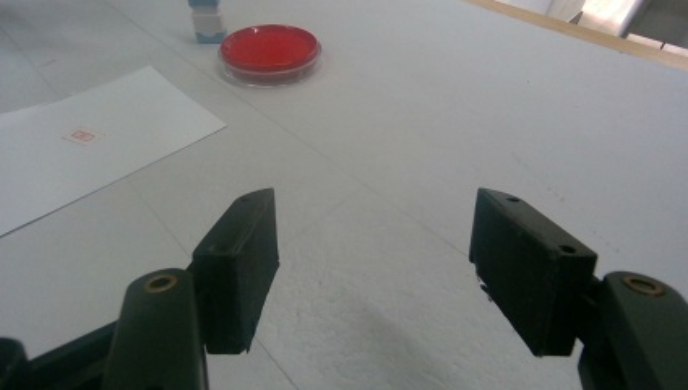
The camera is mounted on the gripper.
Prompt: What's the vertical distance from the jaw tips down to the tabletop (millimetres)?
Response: 52 mm.

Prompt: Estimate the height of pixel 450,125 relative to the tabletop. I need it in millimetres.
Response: 0 mm.

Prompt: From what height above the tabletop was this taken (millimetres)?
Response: 139 mm.

